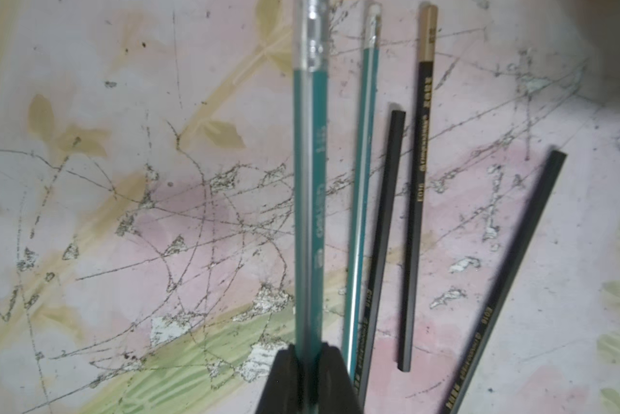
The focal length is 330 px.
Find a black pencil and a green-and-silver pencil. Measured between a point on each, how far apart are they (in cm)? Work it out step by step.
Black pencil: pixel (427, 10), depth ≈ 15.8 cm
Green-and-silver pencil: pixel (373, 7), depth ≈ 15.7 cm
Offset across the image ≈ 2.7 cm
Depth offset = 15.8 - 15.7 = 0.1 cm
Total distance = sqrt(offset across the image^2 + depth offset^2) = sqrt(2.7^2 + 0.1^2) = 2.7 cm
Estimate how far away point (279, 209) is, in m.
0.166
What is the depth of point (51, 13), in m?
0.146
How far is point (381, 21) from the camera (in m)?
0.158
